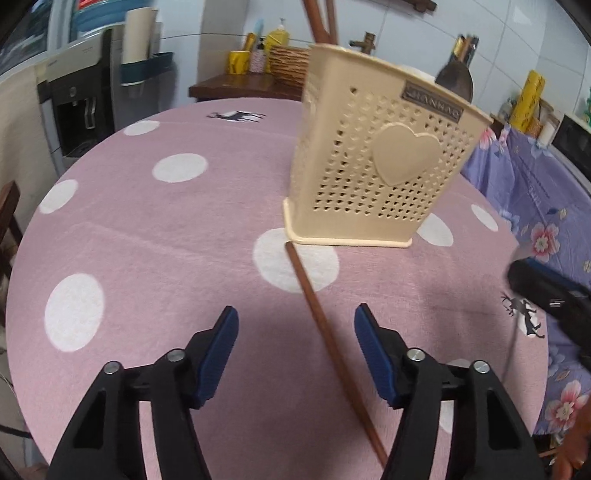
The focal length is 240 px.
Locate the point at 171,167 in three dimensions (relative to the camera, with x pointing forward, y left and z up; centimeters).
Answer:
(25.3, 15.1, 9.0)

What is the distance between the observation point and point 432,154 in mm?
142

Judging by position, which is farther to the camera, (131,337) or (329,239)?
(329,239)

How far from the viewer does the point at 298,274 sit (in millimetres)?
178

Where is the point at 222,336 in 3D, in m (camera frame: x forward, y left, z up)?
(0.088, 0.030, -0.039)

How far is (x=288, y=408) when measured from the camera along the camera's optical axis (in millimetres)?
114

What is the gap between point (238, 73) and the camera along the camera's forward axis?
76.6cm

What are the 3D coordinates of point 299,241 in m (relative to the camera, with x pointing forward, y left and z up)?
(0.202, -0.004, -0.002)

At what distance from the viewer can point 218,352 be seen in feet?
0.26

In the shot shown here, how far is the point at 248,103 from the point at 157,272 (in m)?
0.45

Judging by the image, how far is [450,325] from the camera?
16.9 cm

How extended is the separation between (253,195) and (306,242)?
79mm

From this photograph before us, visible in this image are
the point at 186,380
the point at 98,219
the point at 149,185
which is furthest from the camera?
the point at 149,185

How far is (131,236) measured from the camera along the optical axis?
0.17 meters

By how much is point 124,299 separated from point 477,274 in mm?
354

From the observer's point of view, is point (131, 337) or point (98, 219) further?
point (98, 219)

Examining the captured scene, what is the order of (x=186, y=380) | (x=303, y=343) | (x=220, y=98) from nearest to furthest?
(x=186, y=380), (x=303, y=343), (x=220, y=98)

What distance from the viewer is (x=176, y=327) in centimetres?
13.4

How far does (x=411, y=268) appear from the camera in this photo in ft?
0.68

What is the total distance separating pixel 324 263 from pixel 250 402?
12.0cm

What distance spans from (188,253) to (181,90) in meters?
0.77

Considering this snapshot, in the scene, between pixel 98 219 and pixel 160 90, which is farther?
pixel 160 90

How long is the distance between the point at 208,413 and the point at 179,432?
0.275 ft
